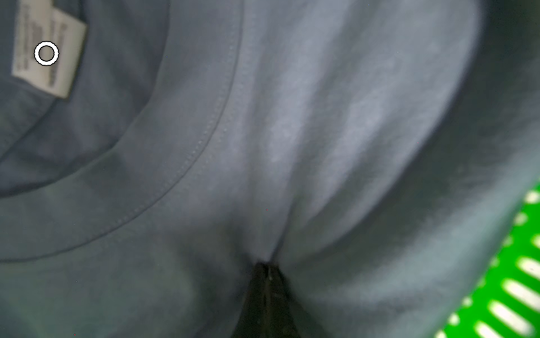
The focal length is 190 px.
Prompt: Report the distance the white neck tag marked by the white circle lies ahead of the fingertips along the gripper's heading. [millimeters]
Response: 25

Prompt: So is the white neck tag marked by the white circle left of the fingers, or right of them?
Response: left

